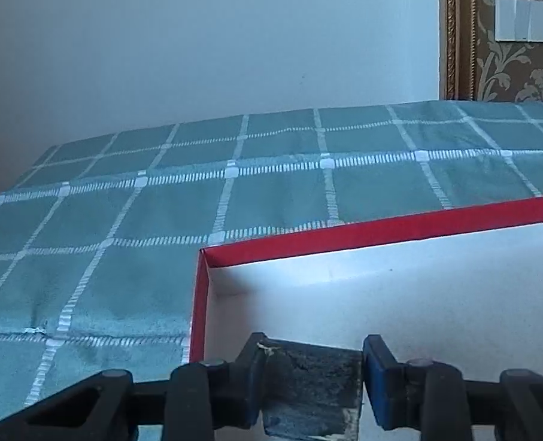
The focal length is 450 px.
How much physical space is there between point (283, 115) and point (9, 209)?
1.149 feet

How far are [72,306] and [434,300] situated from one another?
230 mm

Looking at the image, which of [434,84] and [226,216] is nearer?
[226,216]

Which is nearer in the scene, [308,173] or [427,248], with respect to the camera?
[427,248]

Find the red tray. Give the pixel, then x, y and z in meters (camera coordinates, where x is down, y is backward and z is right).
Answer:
(391, 230), at (0.006, -0.261, 0.072)

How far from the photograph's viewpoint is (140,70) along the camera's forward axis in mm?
705

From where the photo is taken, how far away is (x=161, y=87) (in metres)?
0.73

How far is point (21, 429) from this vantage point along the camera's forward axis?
6.5 cm

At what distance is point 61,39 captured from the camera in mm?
645

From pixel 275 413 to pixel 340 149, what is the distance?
0.35 metres

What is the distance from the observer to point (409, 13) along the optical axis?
0.75 m

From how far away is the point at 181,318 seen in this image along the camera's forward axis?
0.26 m

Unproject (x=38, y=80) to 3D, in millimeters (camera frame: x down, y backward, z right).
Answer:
(-239, -665, -403)

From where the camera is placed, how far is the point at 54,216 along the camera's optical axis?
1.308ft

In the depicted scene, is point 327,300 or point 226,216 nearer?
point 327,300

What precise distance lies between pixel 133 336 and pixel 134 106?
0.57m

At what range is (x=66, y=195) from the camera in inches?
16.99

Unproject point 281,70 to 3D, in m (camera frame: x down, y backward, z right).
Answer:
(-0.265, -0.758, 0.014)
